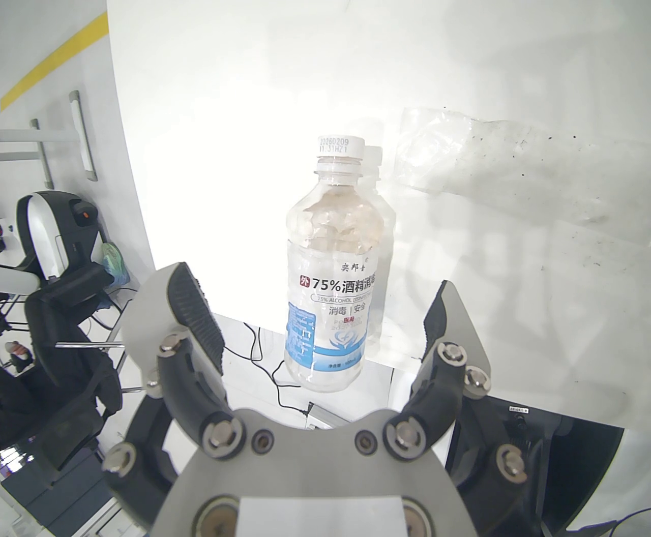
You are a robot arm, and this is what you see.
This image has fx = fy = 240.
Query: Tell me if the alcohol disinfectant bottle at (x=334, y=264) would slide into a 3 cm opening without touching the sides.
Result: no
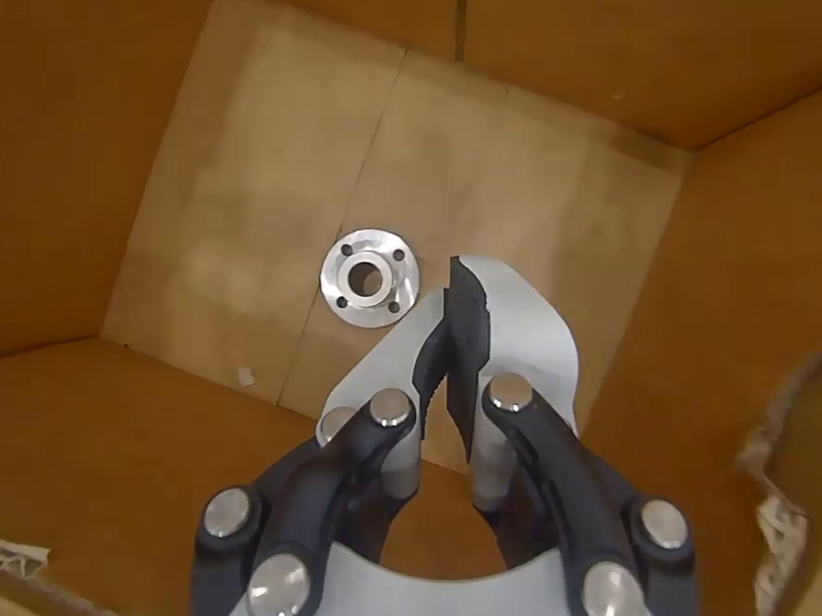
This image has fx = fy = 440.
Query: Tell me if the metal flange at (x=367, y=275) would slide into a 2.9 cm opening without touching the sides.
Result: no
